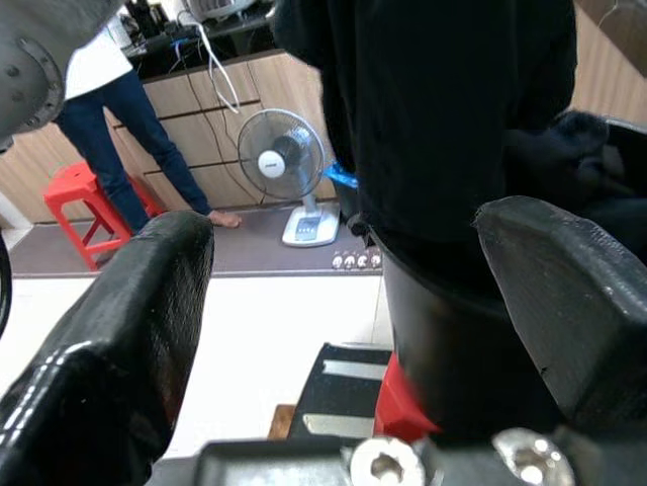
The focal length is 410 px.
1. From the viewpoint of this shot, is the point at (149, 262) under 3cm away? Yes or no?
No.
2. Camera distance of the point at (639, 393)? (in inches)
2.3in.
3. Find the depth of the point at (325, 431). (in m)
0.835m.
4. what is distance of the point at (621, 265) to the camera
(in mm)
63mm.
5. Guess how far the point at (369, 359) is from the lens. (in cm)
91.3cm.
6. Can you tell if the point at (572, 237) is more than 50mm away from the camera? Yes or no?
Yes.
